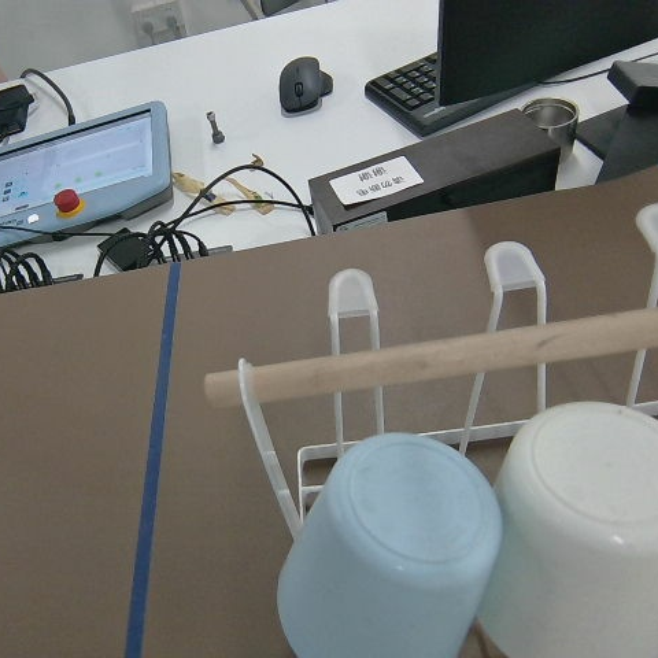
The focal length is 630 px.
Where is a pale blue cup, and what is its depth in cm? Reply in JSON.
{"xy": [387, 569], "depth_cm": 19.1}
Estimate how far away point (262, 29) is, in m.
1.043
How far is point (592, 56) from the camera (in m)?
0.555
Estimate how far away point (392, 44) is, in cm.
92.1
